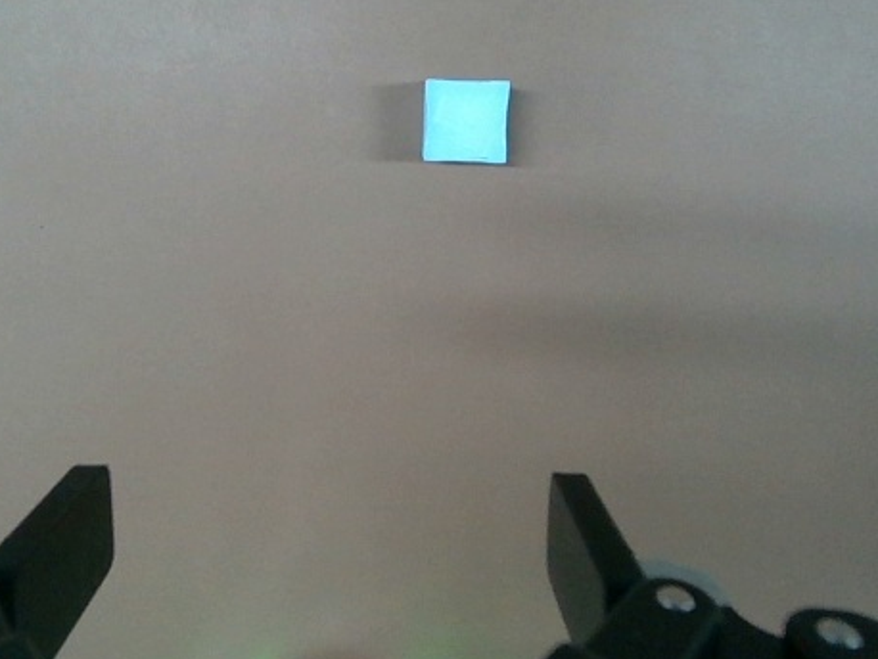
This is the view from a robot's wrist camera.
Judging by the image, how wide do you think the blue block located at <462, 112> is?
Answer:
roughly 6.1 cm
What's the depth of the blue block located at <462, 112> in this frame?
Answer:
It's 54.8 cm away.
